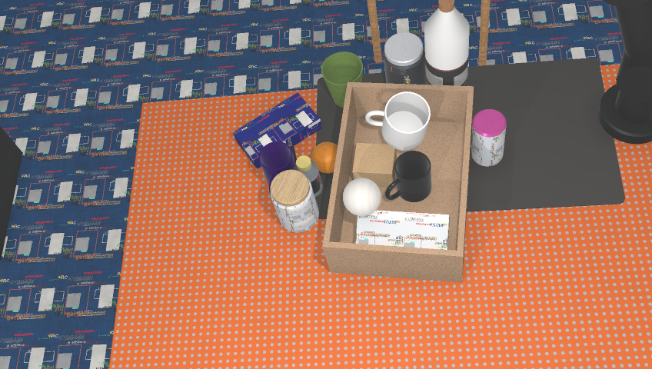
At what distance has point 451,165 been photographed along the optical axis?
1742 mm

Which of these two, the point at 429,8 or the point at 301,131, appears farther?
the point at 429,8

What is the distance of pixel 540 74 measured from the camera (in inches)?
72.07

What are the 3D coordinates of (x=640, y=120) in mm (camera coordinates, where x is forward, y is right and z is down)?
(1687, 638, -130)

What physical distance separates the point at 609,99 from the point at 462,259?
1.672 feet

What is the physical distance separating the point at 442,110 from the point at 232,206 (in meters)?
0.49

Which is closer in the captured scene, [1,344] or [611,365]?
[611,365]

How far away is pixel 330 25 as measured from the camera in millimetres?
3200

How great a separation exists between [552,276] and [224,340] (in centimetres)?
64.5

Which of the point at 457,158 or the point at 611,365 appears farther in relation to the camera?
the point at 457,158

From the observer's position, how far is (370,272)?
1.63 metres

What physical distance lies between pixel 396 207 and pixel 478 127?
0.23 metres

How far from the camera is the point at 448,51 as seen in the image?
1626mm

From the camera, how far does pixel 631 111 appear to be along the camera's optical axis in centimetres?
166.9

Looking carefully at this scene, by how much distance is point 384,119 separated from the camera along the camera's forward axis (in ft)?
5.42

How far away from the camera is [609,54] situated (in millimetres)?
2970

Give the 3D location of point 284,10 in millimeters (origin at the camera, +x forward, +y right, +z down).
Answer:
(3269, -164, -683)

